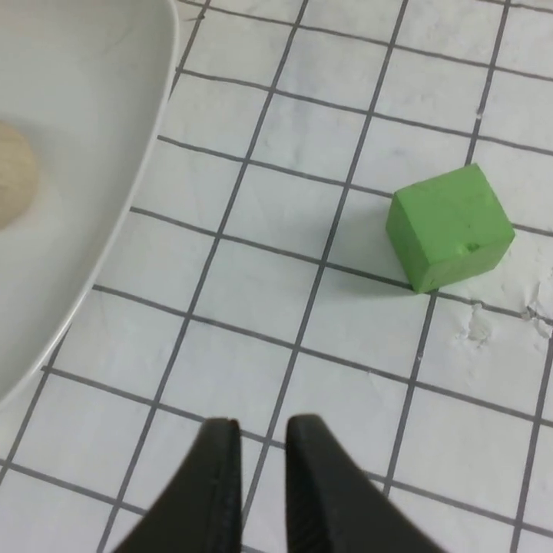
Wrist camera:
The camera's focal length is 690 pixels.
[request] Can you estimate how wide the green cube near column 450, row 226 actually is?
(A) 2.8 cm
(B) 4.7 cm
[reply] B
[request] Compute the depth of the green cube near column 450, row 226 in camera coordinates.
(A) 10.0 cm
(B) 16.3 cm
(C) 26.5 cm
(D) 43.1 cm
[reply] C
